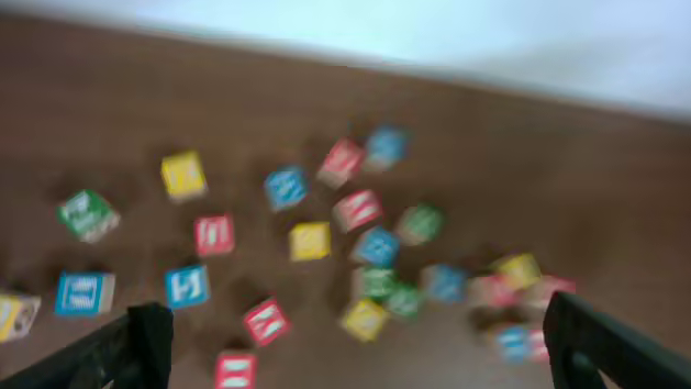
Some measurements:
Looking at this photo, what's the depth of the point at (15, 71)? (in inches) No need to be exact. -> 14 inches.
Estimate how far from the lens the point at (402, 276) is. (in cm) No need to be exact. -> 40 centimetres.
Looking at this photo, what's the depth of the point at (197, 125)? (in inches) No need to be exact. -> 15 inches.
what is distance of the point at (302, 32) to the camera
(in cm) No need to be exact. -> 38 centimetres.
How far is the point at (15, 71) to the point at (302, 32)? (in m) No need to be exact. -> 0.28 metres.
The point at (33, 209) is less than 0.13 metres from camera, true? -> No.
